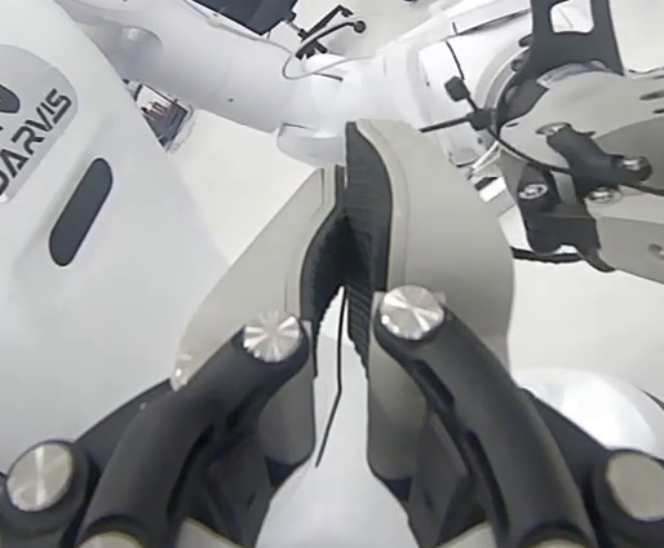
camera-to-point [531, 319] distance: 56.1 in
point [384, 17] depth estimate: 113.3 in
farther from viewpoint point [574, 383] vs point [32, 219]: Point [574, 383]
